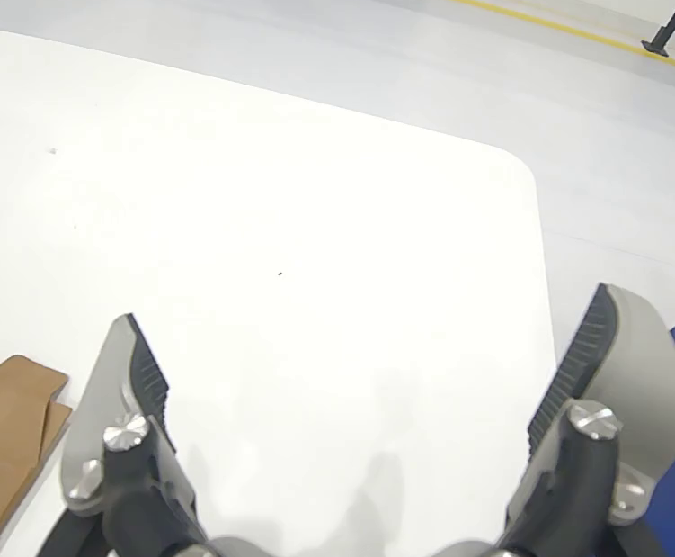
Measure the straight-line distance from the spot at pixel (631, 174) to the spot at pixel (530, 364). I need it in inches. 75.7
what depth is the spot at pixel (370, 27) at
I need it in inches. 88.8
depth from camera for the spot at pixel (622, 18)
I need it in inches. 96.8
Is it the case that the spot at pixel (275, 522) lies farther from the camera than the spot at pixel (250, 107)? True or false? False
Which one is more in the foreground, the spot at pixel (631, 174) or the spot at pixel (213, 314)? spot at pixel (213, 314)
